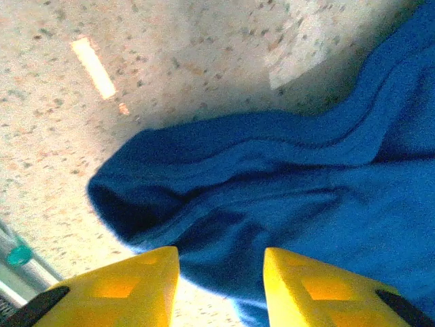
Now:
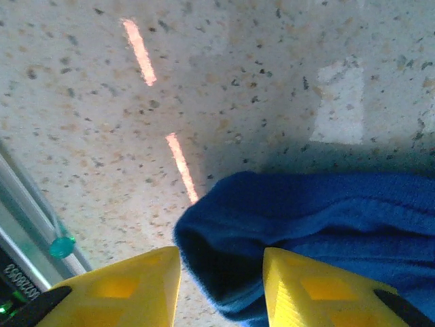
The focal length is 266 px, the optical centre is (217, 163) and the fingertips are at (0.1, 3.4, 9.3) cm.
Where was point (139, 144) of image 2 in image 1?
[57, 140]
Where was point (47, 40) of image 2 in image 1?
out of view
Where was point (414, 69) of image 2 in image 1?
[257, 37]
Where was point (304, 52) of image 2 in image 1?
[166, 36]
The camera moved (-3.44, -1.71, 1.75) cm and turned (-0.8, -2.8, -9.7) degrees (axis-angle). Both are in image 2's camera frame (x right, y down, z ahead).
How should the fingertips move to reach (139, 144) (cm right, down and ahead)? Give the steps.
Match in image 1: (57, 140)
Lens distortion: small
Without the rotation = (57, 140) rotated by (0.8, 2.8, 9.7) degrees = (80, 112)
Disparity in x = 80 - 139 = -59 px
Pixels from centre = 80 - 217 = -137 px
Depth = (focal length × move right - pixels from centre × move ahead) / disparity = (266 × (-3.44) - (-137) × 1.75) / (-59) = (-915.04 - (-239.75)) / (-59) = -675.29 / (-59) = 11.4 cm
Right of the camera = (x - centre x) × depth / focal length = (139 - 217) × 11.4 / 266 = -3.3 cm
Down from the camera = (y - centre y) × depth / focal length = (144 - 163) × 11.4 / 266 = -0.8 cm
From the fingertips = (right, down, depth) - fingertips = (-3.3, -0.8, 11.4) - (0.1, 3.4, 9.3) = (-3.4, -4.2, 2.1) cm
Would the fingertips close on that exact spot? no
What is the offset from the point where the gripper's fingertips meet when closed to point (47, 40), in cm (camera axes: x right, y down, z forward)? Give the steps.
Match in image 1: out of view, so can't triangulate
Estimated depth ≈ 9.3 cm
Right of the camera = (x - centre x) × depth / focal length = (47 - 217) × 9.3 / 266 = -5.9 cm
Down from the camera = (y - centre y) × depth / focal length = (40 - 163) × 9.3 / 266 = -4.3 cm
From the fingertips = (right, down, depth) - fingertips = (-5.9, -4.3, 9.3) - (0.1, 3.4, 9.3) = (-6.0, -7.7, 0.0) cm
Would the fingertips close on that exact spot? no
